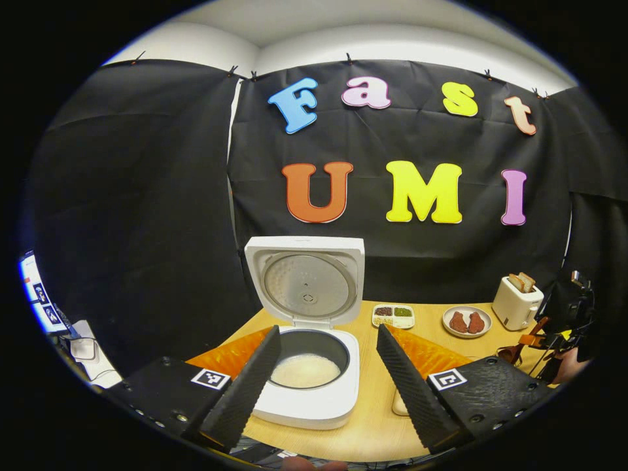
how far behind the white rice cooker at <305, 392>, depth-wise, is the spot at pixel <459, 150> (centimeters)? Roughly 41.6 cm.
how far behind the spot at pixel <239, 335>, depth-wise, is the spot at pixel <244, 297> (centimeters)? Roughly 48.7 cm.
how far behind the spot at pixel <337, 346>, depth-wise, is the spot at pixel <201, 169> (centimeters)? Roughly 42.3 cm.
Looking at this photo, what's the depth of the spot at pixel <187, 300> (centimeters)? Roughly 78.0 cm.
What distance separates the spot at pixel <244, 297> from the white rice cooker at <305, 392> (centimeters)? Roughly 89.1 cm.
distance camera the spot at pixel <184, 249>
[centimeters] Roughly 78.5 cm.
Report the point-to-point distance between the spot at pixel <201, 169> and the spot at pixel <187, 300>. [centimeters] Roughly 67.2 cm.
